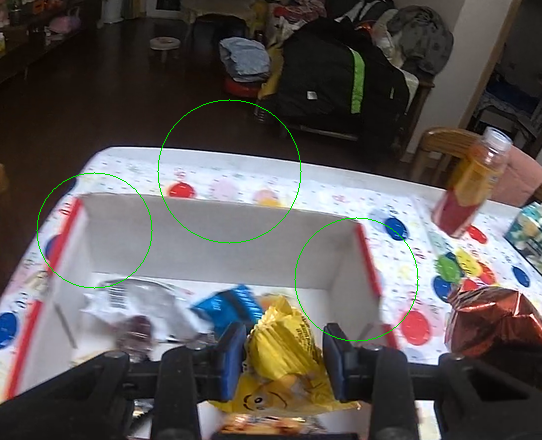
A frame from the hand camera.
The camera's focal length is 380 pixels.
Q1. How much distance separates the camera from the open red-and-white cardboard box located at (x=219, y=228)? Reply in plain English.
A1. It's about 1.2 ft away.

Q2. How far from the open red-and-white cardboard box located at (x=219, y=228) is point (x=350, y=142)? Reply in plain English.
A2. 6.5 ft

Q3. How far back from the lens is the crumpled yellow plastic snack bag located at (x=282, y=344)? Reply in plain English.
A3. 0.4 ft or so.

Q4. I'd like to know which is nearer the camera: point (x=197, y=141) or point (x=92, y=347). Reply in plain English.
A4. It's point (x=92, y=347).

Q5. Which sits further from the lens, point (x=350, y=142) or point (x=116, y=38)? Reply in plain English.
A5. Point (x=116, y=38) is deeper.

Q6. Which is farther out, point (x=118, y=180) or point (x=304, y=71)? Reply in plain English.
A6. Point (x=304, y=71) is the more distant one.

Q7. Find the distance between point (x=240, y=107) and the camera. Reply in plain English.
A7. It's roughly 7.9 ft from the lens.

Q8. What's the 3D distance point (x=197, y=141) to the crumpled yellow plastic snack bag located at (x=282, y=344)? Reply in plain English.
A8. 6.4 ft

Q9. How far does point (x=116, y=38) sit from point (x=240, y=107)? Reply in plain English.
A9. Looks like 6.7 ft.

